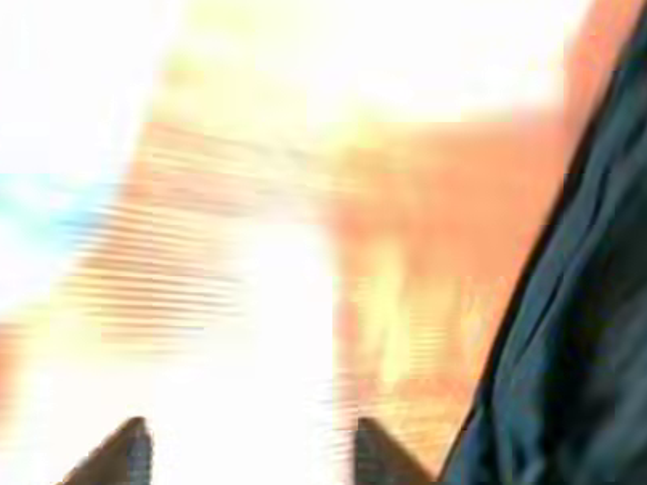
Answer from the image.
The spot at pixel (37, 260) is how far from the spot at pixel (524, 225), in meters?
0.168 meters

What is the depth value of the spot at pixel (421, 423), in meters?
0.191 meters

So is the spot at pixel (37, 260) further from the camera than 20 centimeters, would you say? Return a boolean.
False

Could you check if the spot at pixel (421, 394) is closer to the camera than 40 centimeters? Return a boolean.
True

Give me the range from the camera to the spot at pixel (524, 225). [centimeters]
20.4 centimeters

